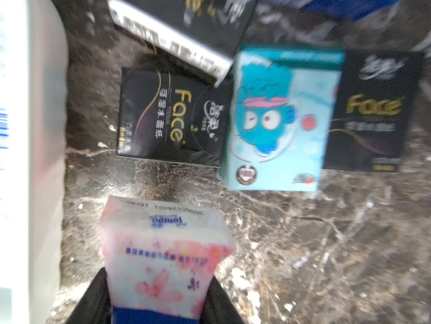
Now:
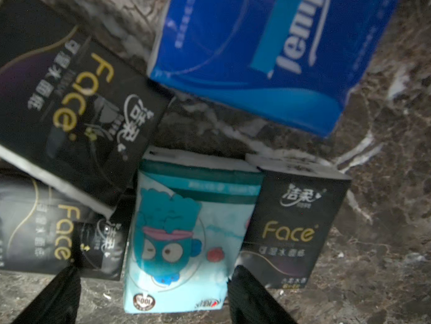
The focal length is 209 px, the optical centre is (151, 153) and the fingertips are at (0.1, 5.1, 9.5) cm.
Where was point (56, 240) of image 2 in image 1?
[172, 122]
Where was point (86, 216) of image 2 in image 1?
[195, 99]
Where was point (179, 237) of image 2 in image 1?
[277, 104]
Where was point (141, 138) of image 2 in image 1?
[244, 18]
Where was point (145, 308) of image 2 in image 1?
[248, 181]
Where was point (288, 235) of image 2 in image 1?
[374, 109]
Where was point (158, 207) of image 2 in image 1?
[258, 77]
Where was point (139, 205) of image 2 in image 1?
[239, 82]
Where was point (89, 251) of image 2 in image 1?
[197, 132]
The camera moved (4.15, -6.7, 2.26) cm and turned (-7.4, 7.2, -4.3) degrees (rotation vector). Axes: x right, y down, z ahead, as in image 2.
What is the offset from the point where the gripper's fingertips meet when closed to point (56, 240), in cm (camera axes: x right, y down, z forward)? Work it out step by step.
Match in image 1: (172, 122)
Lens distortion: small
With the camera's turn undone = (172, 122) rotated by (7.4, -7.2, 4.3) degrees = (149, 95)
Parallax in y = 95 - 240 = -145 px
Pixels from centre = 95 - 153 = -58 px
Depth = (focal length * move down - pixels from centre * move ahead) / parallax = (209 * (-6.7) - (-58) * 2.26) / (-145) = (-1400.3 - (-131.08)) / (-145) = -1269.22 / (-145) = 8.8 cm
Right of the camera ≈ -4.0 cm
Down from the camera ≈ 3.4 cm
Offset = (right, down, depth) - fingertips = (-4.0, 3.4, 8.8) - (0.1, 5.1, 9.5) = (-4.1, -1.7, -0.7) cm
Between the fingers? no
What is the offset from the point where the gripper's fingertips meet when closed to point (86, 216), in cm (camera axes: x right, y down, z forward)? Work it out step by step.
Match in image 1: (195, 99)
Lens distortion: small
With the camera's turn undone = (195, 99) rotated by (7.4, -7.2, 4.3) degrees = (174, 73)
Parallax in y = 73 - 216 = -143 px
Pixels from centre = 73 - 153 = -80 px
Depth = (focal length * move down - pixels from centre * move ahead) / parallax = (209 * (-6.7) - (-80) * 2.26) / (-143) = (-1400.3 - (-180.8)) / (-143) = -1219.5 / (-143) = 8.5 cm
Right of the camera ≈ -2.7 cm
Down from the camera ≈ 2.4 cm
Offset = (right, down, depth) - fingertips = (-2.7, 2.4, 8.5) - (0.1, 5.1, 9.5) = (-2.8, -2.7, -1.0) cm
Between the fingers? no
